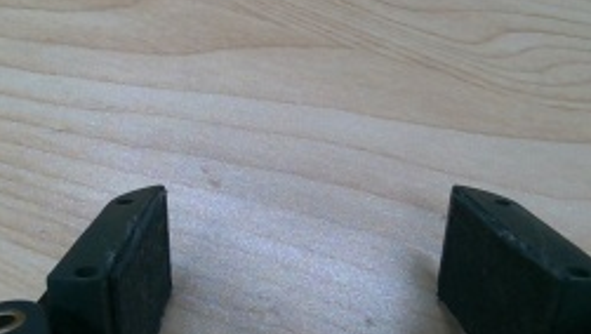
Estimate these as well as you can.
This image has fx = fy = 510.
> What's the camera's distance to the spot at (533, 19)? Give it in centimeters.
15.8cm
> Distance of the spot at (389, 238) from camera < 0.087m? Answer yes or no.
No
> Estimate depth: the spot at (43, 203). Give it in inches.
4.6in
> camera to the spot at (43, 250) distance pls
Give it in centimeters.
11.1cm
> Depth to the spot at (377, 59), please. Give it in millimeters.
146mm
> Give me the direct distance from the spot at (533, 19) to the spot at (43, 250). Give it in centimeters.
14.8cm
